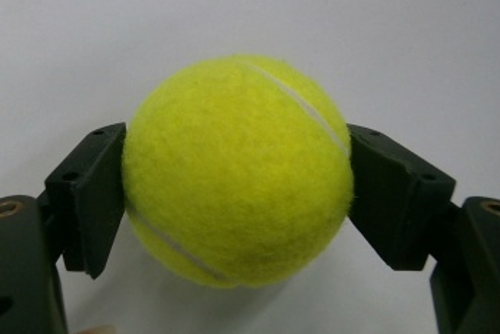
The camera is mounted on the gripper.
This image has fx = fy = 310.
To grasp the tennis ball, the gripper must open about 0.065 meters.
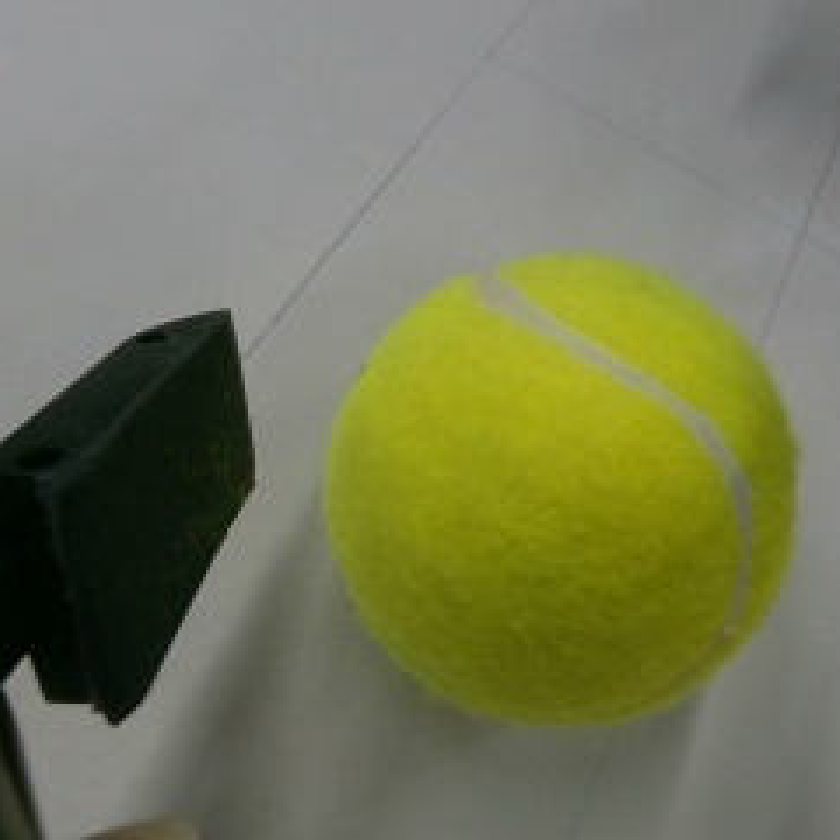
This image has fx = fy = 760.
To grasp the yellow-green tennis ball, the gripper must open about 0.058 meters.
